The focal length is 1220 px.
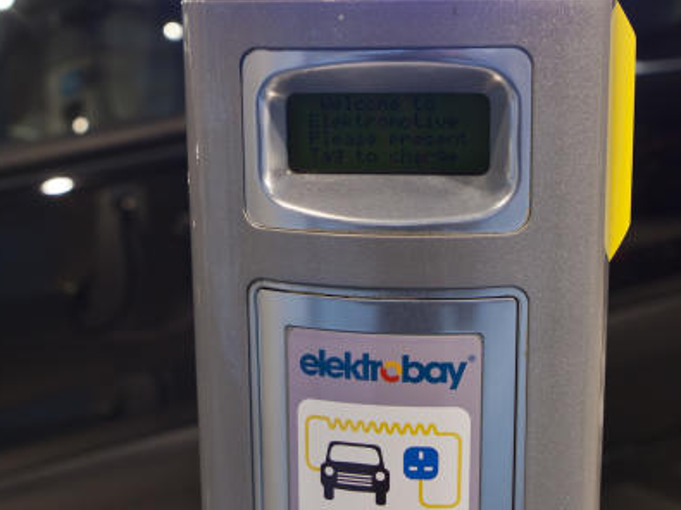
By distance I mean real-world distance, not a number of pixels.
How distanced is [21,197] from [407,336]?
40.9 inches

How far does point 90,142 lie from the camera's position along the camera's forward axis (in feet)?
5.86

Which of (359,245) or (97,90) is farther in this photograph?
(97,90)

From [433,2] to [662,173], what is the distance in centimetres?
159

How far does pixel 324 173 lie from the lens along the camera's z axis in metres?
0.82

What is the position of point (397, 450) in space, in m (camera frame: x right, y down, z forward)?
(0.04, 0.13, 0.83)

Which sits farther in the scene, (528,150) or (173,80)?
(173,80)

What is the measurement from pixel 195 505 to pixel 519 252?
4.02 feet

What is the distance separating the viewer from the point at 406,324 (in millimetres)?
809

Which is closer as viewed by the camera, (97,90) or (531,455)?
(531,455)

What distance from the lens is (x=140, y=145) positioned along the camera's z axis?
71.4 inches

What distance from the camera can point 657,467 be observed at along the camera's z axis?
251 cm

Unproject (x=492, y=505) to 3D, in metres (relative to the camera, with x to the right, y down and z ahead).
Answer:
(0.10, 0.17, 0.85)

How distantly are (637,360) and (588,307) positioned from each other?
1.55 meters

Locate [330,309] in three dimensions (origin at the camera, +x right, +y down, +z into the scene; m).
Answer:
(-0.01, 0.04, 0.82)

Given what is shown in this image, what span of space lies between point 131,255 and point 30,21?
0.38 meters

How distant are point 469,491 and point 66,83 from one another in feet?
3.79

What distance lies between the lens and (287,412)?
0.85m

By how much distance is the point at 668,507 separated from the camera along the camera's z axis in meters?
2.94

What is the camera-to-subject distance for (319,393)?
0.83m

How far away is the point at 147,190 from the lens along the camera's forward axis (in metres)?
1.80
